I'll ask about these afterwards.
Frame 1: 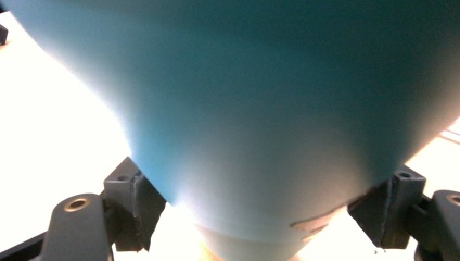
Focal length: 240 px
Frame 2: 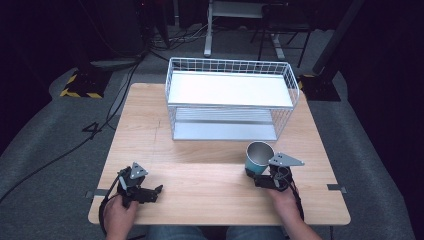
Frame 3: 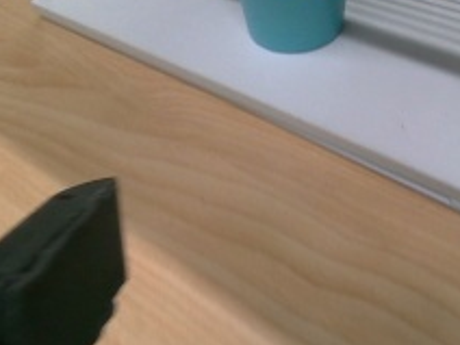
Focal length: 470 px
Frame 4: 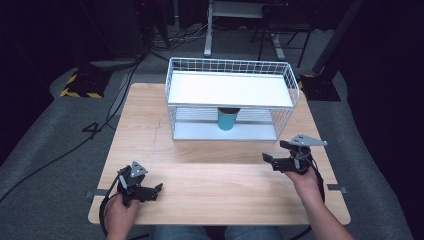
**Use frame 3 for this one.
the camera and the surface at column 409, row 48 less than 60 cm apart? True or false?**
true

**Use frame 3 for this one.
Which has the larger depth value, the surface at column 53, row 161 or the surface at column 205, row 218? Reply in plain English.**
The farther one is the surface at column 53, row 161.

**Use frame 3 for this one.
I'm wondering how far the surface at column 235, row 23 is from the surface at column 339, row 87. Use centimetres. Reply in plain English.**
Straight line: 10.0 cm.

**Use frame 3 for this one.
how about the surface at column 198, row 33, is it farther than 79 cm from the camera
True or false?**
false

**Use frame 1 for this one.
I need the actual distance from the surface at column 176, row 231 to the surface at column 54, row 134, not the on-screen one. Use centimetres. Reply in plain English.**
Around 14.3 cm, point to point.

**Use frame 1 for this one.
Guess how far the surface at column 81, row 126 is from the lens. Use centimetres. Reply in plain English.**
The camera is 20.3 cm from the surface at column 81, row 126.

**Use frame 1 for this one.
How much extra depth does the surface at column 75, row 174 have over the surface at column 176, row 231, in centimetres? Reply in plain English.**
The surface at column 75, row 174 is farther by 3.3 cm.

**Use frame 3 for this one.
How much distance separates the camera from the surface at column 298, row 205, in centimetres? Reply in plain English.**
It's roughly 22.9 cm from the lens.

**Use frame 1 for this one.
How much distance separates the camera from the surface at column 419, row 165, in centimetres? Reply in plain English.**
Depth: 15.8 cm.

